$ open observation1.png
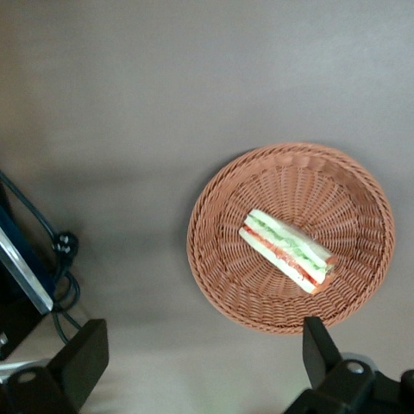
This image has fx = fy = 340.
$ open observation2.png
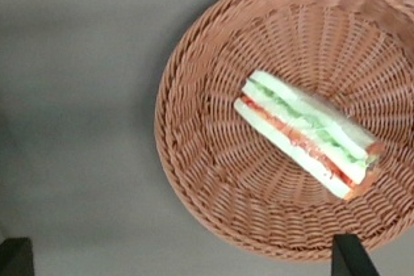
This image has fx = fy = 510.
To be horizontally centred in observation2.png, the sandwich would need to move left.
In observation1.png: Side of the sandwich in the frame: right.
